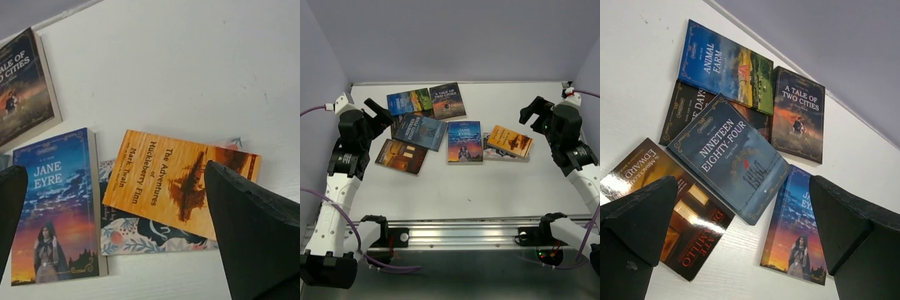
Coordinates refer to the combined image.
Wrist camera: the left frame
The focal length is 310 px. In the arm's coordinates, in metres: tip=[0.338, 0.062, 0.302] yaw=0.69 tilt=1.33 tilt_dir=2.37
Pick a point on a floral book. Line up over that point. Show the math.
Floral book: pixel (140, 235)
Spot straight below the gripper: (207, 229)
Error right in the image ≈ -0.087 m
Error up in the image ≈ -0.001 m
Image right, in the arm's axes = (cos(yaw), sin(yaw)) = (cos(0.69), sin(0.69)) = (0.771, 0.637)
Image up, in the arm's axes = (-sin(yaw), cos(yaw)) = (-0.637, 0.771)
Move = error right × image right + error up × image up = -0.087 × (0.771, 0.637) + (-0.001) × (-0.637, 0.771) = (-0.066, -0.056) m
Goal = tip + move = (0.338, 0.062) + (-0.066, -0.056) = (0.272, 0.006) m
Distance to move = √((-0.066)² + (-0.056)²) = 0.087 m
Lined up before moving (within 0.02 m)? 0.087 ≥ 0.02, so no
